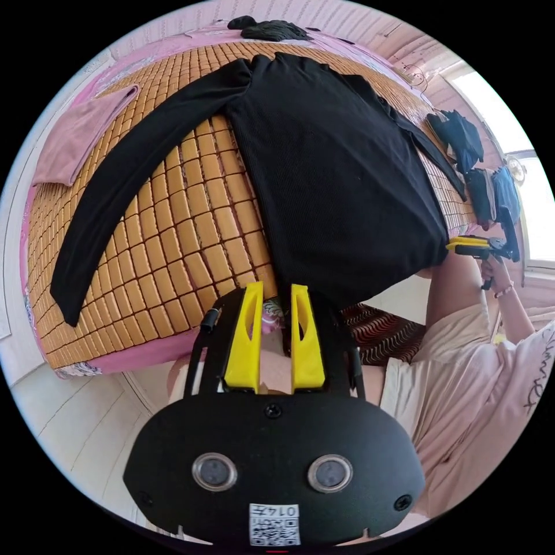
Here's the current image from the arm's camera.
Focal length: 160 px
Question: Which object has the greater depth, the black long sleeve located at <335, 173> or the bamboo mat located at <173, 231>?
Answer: The black long sleeve.

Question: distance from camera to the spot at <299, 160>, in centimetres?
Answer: ~18.1 centimetres.

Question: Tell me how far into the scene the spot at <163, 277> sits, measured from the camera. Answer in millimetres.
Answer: ~165 millimetres.

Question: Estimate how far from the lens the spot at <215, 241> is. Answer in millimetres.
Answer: ~171 millimetres.

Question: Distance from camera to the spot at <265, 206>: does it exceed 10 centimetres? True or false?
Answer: True.

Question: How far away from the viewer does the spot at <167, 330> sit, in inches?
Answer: ~6.7 inches.

